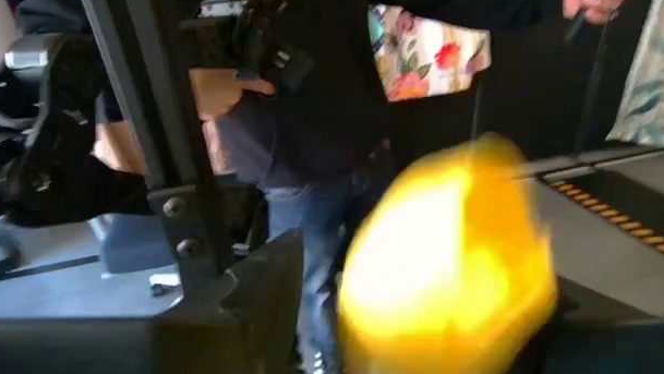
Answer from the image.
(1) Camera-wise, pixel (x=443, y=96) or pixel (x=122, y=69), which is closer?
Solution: pixel (x=122, y=69)
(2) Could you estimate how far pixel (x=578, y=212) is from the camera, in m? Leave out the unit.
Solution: 2.01
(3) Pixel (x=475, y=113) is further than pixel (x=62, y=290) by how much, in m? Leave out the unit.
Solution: 0.34
